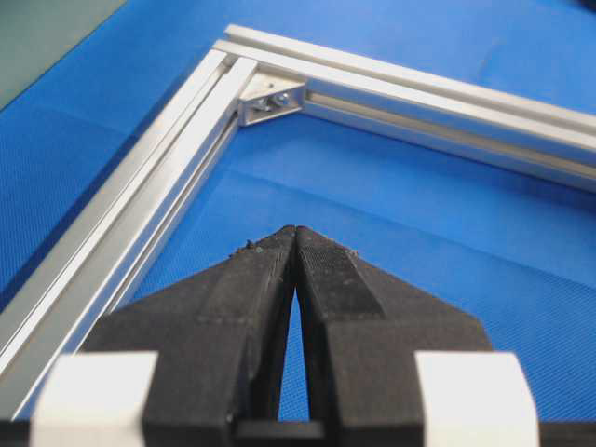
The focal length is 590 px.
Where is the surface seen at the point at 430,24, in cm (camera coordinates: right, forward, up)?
(10.5, 43.4, 14.3)

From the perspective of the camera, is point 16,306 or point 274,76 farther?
point 274,76

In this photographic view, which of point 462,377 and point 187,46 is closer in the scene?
point 462,377

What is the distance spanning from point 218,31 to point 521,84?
0.208 m

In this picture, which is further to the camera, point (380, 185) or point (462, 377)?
point (380, 185)

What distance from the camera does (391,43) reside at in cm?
41.4

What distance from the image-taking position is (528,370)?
0.250m

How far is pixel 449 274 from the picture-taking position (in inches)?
11.06

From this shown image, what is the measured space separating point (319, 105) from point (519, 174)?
0.391ft

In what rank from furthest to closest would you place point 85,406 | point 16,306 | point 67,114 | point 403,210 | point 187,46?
point 187,46, point 67,114, point 403,210, point 16,306, point 85,406

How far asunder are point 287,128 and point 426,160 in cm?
8.2

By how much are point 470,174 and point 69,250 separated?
21.2 centimetres

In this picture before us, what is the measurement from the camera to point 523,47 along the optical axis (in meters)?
0.422

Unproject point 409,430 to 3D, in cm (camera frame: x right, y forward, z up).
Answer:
(1.2, 6.0, -2.1)

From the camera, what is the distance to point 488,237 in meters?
0.298

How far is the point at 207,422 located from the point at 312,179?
263mm

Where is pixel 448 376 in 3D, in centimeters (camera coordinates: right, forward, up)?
(1.8, 6.5, -1.7)

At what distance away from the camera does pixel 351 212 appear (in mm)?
304

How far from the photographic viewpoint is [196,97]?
33.4 cm

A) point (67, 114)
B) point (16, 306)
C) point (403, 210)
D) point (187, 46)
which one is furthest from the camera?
point (187, 46)

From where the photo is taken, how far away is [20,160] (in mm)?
319

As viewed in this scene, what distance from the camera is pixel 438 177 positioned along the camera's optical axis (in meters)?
0.325

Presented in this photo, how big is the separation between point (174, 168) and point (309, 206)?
7.1 cm
